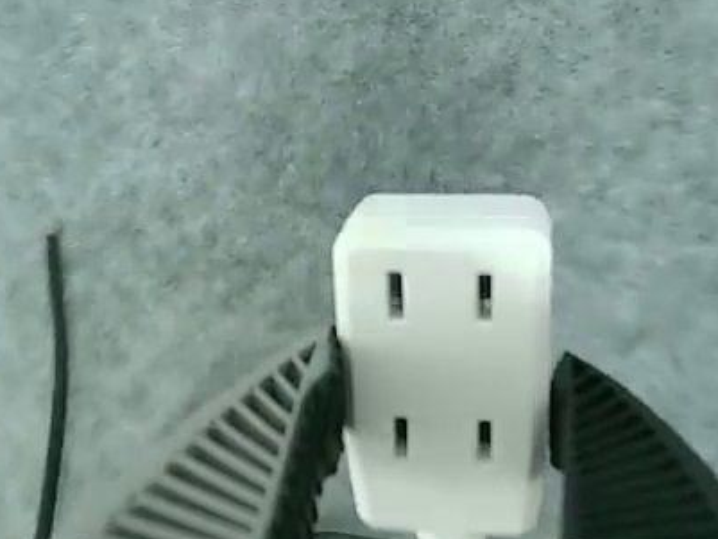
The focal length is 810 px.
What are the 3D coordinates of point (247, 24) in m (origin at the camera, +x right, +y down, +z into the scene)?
(-0.030, -0.067, 0.221)

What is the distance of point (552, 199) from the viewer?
0.681 ft

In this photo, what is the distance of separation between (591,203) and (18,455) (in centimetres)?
16.2

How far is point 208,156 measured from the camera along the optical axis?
0.221 meters

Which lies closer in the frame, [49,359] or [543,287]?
[543,287]

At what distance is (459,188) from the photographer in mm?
210

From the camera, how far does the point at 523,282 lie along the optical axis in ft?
0.364

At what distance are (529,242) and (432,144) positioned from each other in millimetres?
107

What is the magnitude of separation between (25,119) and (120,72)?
1.13 inches

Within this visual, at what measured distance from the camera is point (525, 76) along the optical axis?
0.687 ft

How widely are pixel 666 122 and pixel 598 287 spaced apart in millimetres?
46

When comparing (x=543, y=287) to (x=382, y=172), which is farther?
(x=382, y=172)

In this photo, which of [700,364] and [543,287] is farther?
[700,364]

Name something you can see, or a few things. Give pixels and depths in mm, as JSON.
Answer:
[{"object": "white outlet block", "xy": [441, 258], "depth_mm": 113}]

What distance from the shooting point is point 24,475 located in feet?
0.727

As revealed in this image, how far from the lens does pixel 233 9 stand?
0.222m

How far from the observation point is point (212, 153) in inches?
8.71

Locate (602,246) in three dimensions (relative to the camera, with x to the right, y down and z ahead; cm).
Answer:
(6.3, -0.6, 20.6)
